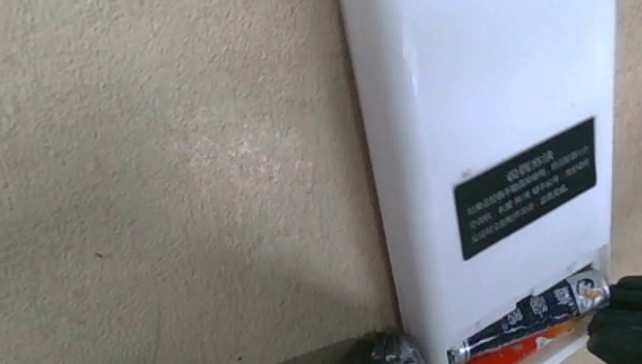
**Question:** Distance of the surface at column 317, row 74 from the lens in cm? Roughly is fine. Reply in plain English.
**Answer:** 12 centimetres, roughly.

**Question:** What's the camera's distance to the surface at column 76, row 191 in cm? Roughly is fine. Reply in plain English.
**Answer:** About 11 centimetres from the camera.

**Question:** Is the surface at column 318, row 235 further back in the scene than the surface at column 33, row 177?
**Answer:** yes

**Question:** how far is it the surface at column 318, row 235 to the surface at column 317, row 74
In cm, please. Roughly is fine. Reply in plain English.
**Answer:** Around 3 centimetres, point to point.

